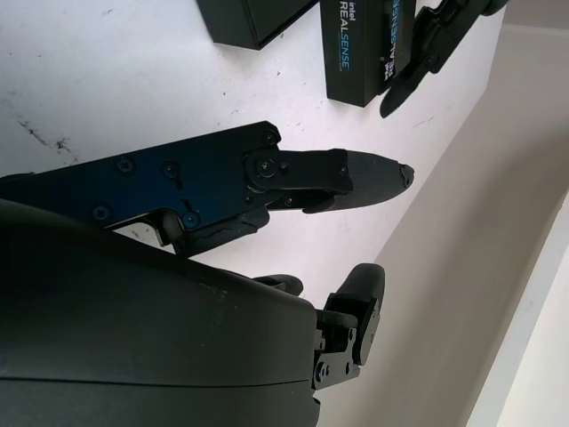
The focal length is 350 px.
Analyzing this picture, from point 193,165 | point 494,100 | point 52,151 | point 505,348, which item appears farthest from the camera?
point 494,100

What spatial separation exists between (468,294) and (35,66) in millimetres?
777

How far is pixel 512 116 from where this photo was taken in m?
0.882

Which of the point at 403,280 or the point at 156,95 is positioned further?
the point at 403,280

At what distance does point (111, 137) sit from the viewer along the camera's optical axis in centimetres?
18.1

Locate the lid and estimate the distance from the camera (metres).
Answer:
(364, 45), 0.267 metres

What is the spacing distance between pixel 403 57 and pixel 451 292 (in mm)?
561

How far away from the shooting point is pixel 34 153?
157 mm

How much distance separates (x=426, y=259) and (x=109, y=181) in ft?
2.552

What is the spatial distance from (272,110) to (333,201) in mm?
185

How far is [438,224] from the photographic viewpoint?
31.40 inches

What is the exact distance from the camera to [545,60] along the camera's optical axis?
3.096ft

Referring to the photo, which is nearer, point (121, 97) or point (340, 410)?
point (121, 97)

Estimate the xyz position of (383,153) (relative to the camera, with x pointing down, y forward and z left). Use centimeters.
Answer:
(-8.3, 47.6, -12.5)

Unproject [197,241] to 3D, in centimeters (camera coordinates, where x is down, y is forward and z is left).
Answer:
(0.7, 8.4, 2.3)

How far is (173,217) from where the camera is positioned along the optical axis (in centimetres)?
8.0

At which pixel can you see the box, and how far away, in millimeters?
[249,17], 171 millimeters

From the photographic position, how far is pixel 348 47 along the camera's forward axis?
274 millimetres

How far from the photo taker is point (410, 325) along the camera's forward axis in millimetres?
719
